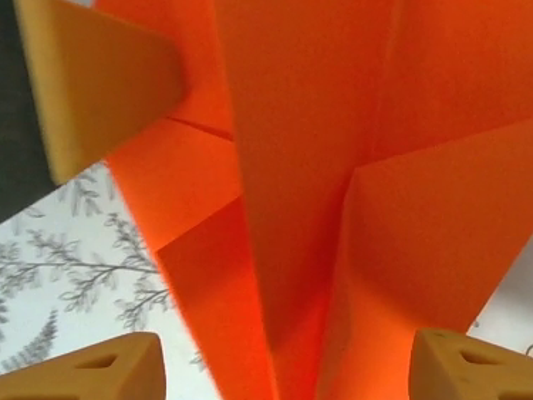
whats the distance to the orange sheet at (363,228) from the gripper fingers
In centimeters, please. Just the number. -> 3.1
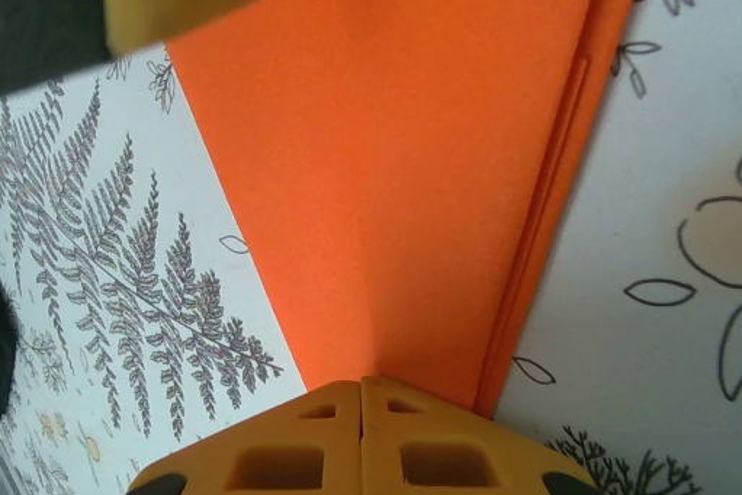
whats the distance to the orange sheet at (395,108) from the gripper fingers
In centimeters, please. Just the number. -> 4.9
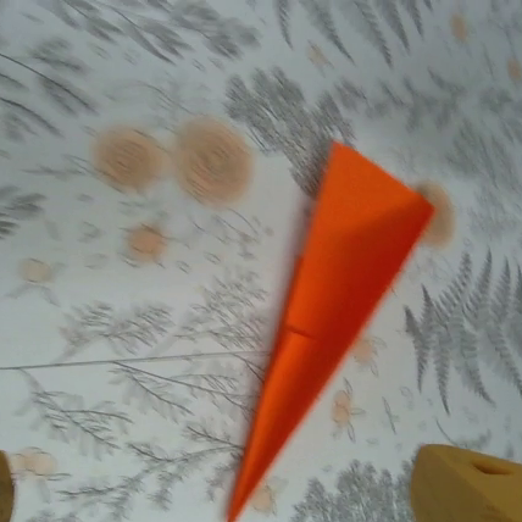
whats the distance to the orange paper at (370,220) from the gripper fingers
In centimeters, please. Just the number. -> 19.9
